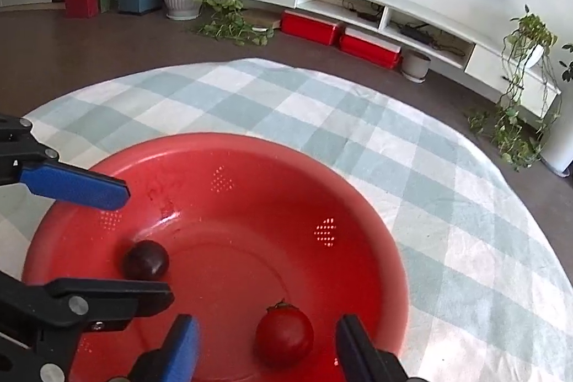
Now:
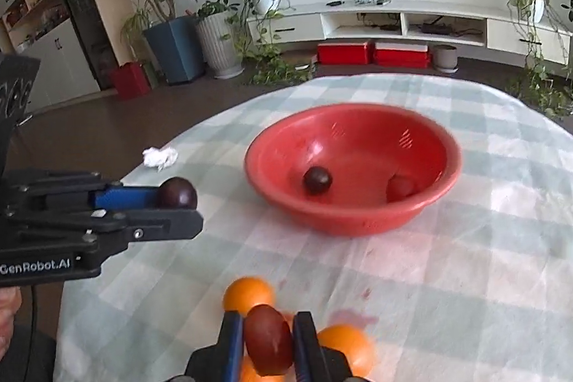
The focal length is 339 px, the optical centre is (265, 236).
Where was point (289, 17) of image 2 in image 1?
out of view
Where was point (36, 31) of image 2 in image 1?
out of view
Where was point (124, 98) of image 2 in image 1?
[71, 16]
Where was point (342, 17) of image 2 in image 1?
out of view
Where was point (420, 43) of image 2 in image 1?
[394, 42]
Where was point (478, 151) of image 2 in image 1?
[430, 258]
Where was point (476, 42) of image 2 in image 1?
[454, 62]
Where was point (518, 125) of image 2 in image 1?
[494, 219]
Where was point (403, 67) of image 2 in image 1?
[367, 61]
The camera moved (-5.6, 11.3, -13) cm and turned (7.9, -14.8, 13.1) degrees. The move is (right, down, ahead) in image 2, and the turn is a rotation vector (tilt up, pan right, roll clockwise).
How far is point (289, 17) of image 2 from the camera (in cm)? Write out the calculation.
In image 1: out of view, so can't triangulate
Depth by eye ~ 178.9 cm
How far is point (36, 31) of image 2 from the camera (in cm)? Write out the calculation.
In image 1: out of view, so can't triangulate
Depth by eye ~ 296.4 cm
